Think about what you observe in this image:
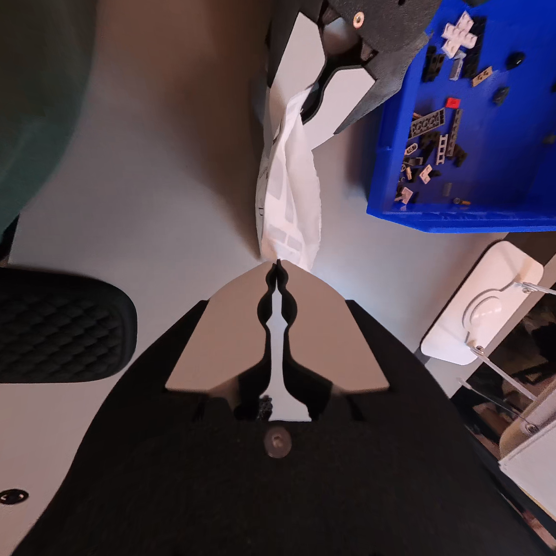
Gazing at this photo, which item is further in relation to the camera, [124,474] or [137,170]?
[137,170]

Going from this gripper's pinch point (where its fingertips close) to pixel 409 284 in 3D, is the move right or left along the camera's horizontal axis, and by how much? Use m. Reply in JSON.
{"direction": "right", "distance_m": 0.202}

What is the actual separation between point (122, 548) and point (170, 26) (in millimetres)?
296

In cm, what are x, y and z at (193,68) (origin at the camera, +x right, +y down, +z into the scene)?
(-7.3, -18.1, 20.2)

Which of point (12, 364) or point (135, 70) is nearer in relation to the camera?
point (135, 70)

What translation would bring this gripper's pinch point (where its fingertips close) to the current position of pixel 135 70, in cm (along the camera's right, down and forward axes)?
(-11.8, -16.4, 4.9)

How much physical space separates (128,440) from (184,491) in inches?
0.79

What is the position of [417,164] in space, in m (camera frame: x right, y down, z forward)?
(0.166, -0.135, 0.277)

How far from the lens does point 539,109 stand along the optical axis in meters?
0.294

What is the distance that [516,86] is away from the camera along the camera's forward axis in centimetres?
27.6

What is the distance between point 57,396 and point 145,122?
331mm

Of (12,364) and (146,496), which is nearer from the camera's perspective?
(146,496)

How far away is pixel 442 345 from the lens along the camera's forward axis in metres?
0.431

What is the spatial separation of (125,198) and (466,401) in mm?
2298

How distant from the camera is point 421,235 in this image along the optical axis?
32.7cm

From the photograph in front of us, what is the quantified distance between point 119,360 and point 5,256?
14.7cm

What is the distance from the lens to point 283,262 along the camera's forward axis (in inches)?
4.83

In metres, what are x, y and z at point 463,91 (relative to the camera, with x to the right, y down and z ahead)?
(0.209, -0.211, 0.263)

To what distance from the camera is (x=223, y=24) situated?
196 mm

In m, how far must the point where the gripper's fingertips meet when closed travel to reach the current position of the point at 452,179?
0.302

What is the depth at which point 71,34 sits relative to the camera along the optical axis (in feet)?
0.511

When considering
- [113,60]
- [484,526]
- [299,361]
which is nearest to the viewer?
[484,526]

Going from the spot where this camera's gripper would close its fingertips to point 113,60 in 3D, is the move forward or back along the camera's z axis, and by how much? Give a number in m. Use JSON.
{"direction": "forward", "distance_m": 0.044}

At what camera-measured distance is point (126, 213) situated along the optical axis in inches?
9.07

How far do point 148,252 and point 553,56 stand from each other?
51.5 centimetres

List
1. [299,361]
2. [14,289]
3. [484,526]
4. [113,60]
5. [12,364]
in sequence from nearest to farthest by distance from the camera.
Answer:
[484,526], [299,361], [113,60], [14,289], [12,364]

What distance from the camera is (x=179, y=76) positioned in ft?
0.661
